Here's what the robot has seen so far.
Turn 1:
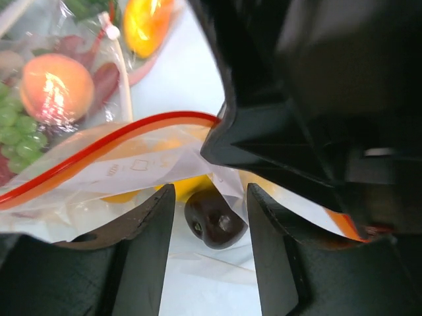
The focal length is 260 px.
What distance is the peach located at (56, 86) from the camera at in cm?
27.0 cm.
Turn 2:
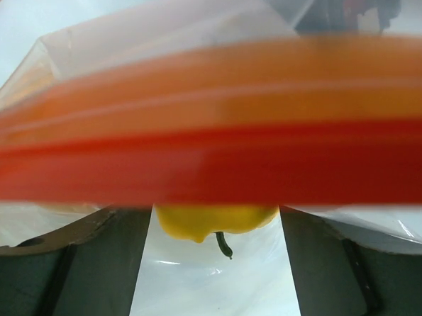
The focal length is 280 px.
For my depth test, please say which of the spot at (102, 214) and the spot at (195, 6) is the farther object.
The spot at (195, 6).
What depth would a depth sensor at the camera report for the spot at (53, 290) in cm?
6.3 cm.
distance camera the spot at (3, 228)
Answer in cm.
18.8 cm.
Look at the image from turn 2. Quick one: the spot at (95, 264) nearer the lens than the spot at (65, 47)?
Yes.
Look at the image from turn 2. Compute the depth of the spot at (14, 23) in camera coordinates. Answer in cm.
20.3 cm.
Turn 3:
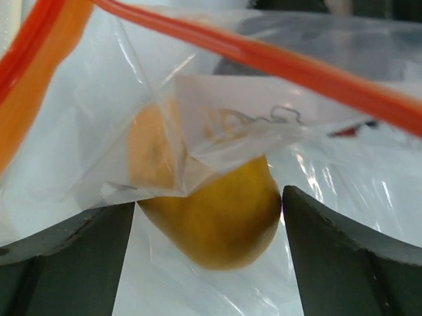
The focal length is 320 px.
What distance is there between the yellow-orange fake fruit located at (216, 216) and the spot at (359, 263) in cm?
5.7 cm.
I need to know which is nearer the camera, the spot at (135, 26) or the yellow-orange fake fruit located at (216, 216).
The yellow-orange fake fruit located at (216, 216).
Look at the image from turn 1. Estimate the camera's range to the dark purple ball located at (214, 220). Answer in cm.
26.8 cm.
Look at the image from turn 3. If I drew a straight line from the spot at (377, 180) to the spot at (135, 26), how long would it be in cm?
17.8 cm.
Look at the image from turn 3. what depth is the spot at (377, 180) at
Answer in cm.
19.7 cm.
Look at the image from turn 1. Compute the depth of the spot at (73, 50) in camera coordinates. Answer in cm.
31.8 cm.
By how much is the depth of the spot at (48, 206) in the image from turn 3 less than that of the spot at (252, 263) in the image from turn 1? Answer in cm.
12.1 cm.
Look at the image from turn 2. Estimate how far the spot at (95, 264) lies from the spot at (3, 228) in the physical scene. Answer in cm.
14.9 cm.
